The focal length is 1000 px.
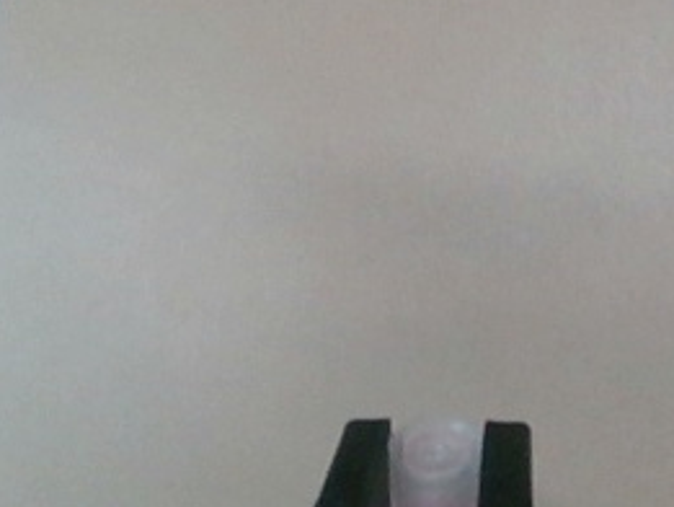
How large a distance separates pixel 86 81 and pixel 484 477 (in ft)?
1.938

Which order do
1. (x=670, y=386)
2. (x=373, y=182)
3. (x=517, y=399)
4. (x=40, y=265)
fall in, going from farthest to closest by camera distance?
(x=40, y=265) → (x=373, y=182) → (x=517, y=399) → (x=670, y=386)

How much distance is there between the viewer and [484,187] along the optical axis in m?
0.452

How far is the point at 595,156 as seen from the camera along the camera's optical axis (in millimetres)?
410

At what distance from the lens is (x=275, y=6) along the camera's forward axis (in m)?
0.558

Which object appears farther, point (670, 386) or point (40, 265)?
point (40, 265)

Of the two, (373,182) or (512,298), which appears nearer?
(512,298)

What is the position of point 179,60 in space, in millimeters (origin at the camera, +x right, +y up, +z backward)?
(-93, 117, -618)

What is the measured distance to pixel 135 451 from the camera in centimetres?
63.6

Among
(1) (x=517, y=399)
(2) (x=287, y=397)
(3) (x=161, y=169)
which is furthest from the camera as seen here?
(3) (x=161, y=169)

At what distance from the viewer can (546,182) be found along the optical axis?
42.8 centimetres

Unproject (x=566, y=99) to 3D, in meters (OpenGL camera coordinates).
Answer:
(0.099, 0.066, -0.421)

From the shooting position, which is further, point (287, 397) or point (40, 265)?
point (40, 265)

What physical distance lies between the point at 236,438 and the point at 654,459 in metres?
0.253

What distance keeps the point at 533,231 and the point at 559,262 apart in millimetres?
19

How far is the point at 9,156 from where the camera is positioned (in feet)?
2.470

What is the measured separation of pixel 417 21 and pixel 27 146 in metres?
0.360

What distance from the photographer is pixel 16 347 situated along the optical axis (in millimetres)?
737

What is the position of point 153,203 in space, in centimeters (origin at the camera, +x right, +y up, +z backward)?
(-10.8, 3.2, -63.0)

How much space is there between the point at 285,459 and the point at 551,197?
0.209 metres

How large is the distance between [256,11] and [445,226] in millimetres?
186

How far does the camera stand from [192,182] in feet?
1.981

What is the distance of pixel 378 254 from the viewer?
0.497 m
